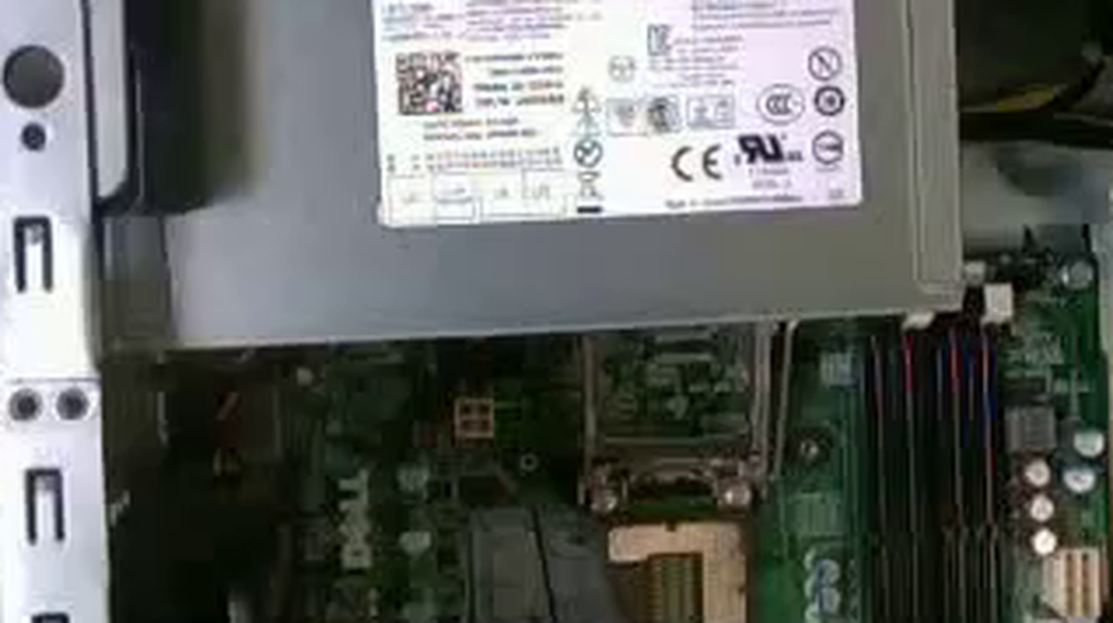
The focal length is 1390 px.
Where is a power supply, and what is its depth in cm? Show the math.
Position in the image: (547, 113)
Opposite edges: (203, 102), (951, 70)
Size in pixels = √((951 - 203)² + (102 - 70)²) = 749 px
Physical size ≈ 12.1 cm
Depth = focal length · physical size / size in pixels = 1390 · 12.1 / 749 = 22.5 cm
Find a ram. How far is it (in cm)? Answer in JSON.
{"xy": [974, 498], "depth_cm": 36.3}
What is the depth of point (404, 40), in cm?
22.2
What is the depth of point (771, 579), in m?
0.37
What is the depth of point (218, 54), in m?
0.22
